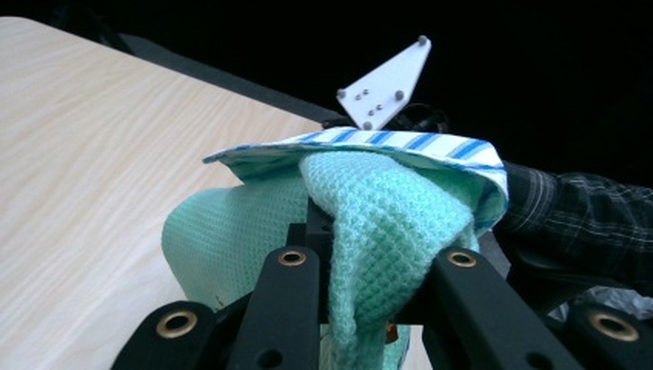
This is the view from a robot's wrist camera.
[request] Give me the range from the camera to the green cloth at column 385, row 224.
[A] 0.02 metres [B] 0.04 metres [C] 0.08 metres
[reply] [C]
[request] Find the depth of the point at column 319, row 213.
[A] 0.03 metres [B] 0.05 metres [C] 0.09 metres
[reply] [C]
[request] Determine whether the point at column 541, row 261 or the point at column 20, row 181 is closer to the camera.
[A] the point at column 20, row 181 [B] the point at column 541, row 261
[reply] [A]
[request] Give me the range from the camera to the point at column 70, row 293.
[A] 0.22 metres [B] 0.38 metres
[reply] [A]
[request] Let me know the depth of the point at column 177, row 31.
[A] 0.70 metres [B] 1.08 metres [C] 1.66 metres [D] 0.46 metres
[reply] [B]
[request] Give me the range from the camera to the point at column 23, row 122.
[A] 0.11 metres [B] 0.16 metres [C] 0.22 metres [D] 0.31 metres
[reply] [D]
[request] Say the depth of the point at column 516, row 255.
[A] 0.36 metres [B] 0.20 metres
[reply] [A]
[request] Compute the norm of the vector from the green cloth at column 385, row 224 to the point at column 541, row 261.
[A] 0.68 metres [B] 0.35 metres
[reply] [B]
